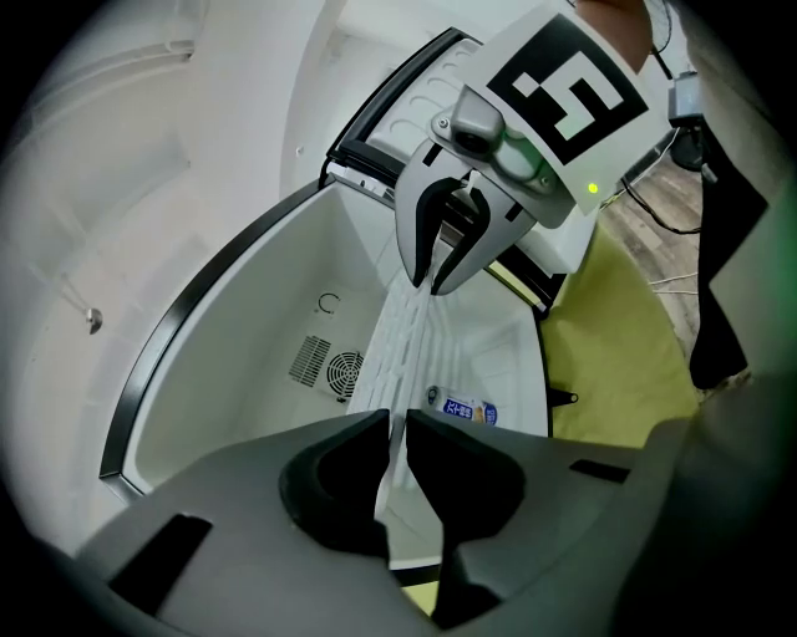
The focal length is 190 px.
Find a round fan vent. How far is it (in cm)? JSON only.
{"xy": [344, 368], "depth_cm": 32.1}
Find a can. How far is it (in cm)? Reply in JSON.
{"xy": [461, 406], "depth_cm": 26.4}
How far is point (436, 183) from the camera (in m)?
0.109
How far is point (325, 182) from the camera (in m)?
0.220
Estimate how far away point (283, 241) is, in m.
0.175
